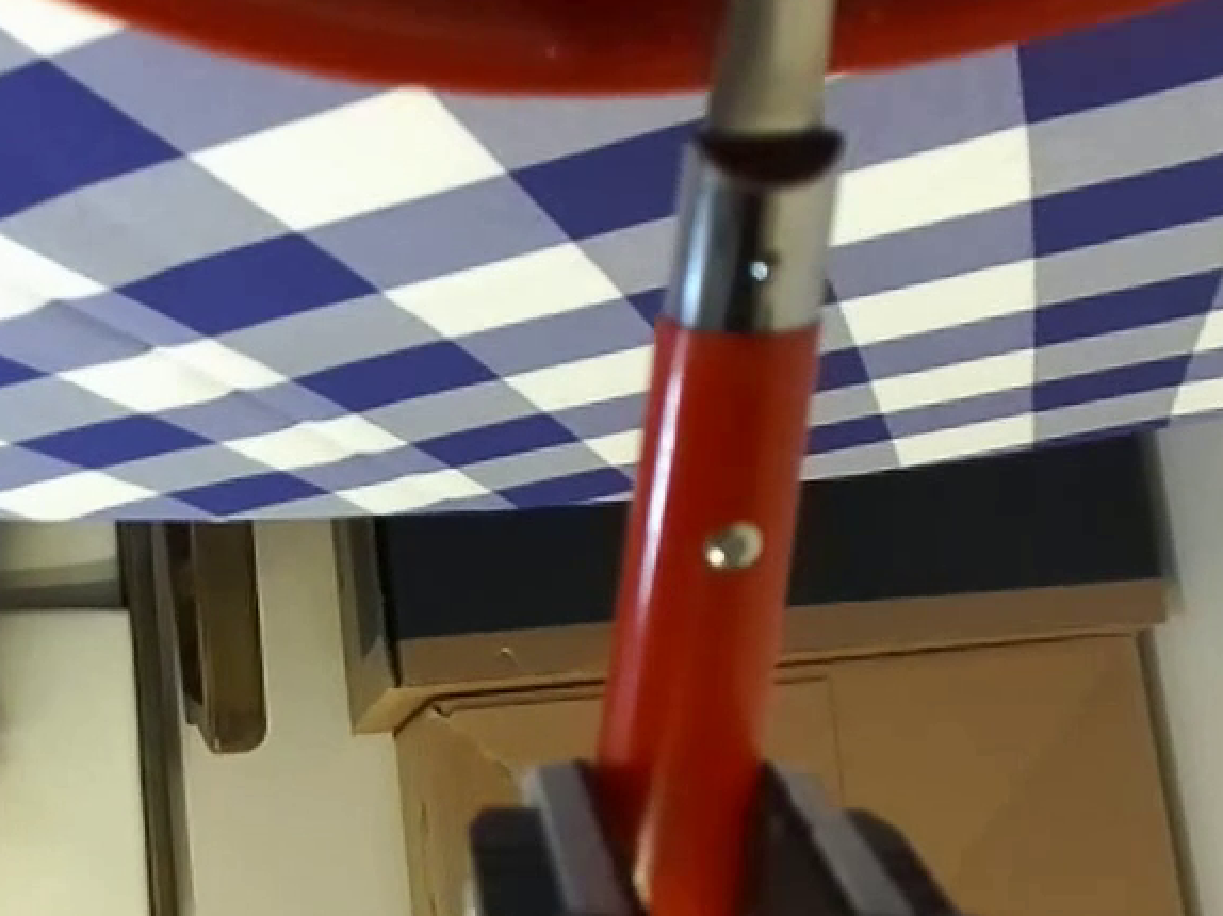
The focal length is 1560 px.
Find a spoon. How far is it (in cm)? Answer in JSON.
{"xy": [714, 484], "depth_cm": 13.7}
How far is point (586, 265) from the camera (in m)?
0.346
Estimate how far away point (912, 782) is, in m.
1.091
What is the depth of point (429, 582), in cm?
105.3
